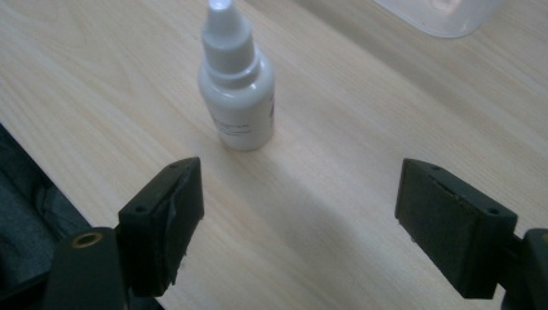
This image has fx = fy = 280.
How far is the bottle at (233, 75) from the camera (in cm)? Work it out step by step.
True span: about 2.8 cm
Opposite edges: (199, 75), (273, 75)
Span in the image = 273 - 199 = 74 px
Distance = focal length * true span / span in the image = 280 * 2.8 / 74 = 10.6 cm
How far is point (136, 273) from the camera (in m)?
0.066
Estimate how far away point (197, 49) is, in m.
0.172
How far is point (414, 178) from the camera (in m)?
0.089
